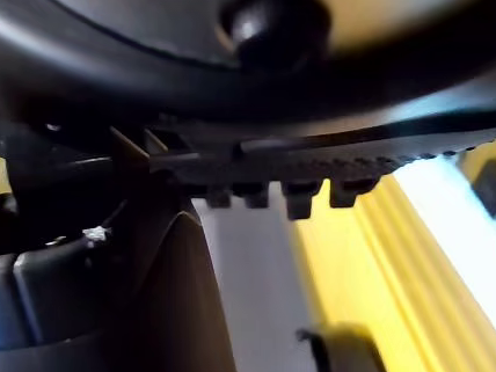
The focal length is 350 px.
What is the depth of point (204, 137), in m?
0.062
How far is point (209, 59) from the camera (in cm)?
5.3
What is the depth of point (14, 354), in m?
0.064
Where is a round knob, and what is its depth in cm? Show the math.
Pixel: (277, 29)
Edges: (229, 36), (329, 23)
Apparent size = sqrt((329 - 229)**2 + (36 - 23)**2) = 101 px
Real size ~ 1.4 cm
Depth = focal length * real size / apparent size = 350 * 1.4 / 101 = 4.9 cm
